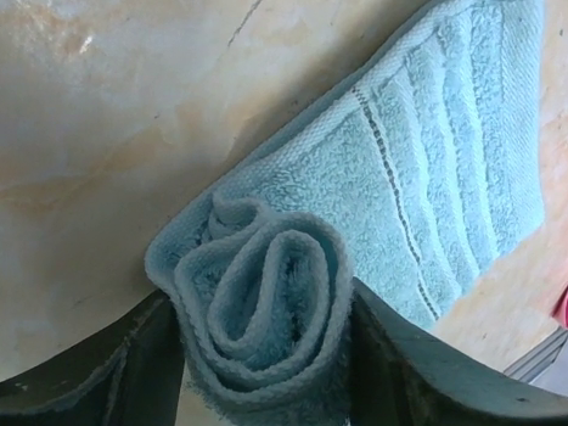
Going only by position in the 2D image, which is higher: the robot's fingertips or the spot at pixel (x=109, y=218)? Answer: the spot at pixel (x=109, y=218)
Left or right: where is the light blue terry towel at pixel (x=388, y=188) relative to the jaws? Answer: right
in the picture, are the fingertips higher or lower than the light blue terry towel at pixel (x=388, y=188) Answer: lower
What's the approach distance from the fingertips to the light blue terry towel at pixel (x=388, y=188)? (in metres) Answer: 0.040 metres
